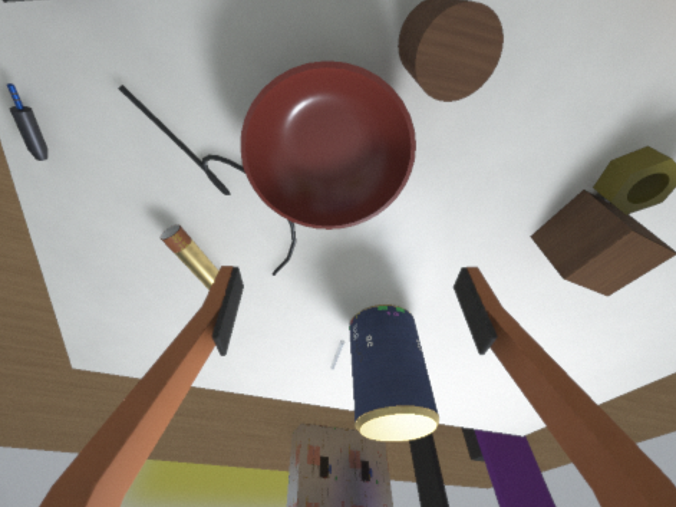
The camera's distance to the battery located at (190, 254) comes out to 0.250 m.
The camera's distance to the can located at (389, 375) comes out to 0.266 m.
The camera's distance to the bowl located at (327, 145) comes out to 0.204 m.
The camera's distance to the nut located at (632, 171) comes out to 0.207 m.
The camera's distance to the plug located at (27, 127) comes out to 0.185 m.
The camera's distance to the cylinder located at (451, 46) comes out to 0.133 m.
